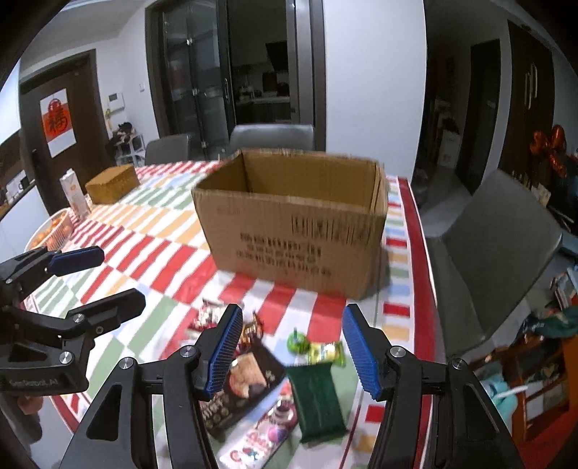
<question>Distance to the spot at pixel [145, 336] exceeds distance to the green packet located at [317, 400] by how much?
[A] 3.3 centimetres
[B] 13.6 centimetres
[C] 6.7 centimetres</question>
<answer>[C] 6.7 centimetres</answer>
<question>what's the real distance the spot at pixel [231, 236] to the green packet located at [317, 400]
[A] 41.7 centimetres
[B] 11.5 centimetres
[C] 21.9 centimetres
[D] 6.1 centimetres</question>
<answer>[C] 21.9 centimetres</answer>
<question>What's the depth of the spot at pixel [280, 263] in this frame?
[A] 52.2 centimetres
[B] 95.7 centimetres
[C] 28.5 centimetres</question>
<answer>[C] 28.5 centimetres</answer>
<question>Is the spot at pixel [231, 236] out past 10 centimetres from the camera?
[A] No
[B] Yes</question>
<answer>[B] Yes</answer>
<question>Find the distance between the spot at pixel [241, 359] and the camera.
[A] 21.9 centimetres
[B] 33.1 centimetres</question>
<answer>[A] 21.9 centimetres</answer>
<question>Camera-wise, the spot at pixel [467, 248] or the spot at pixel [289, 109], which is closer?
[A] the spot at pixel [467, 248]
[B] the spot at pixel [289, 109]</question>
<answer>[A] the spot at pixel [467, 248]</answer>
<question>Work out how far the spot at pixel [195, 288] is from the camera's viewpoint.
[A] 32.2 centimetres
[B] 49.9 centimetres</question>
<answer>[A] 32.2 centimetres</answer>
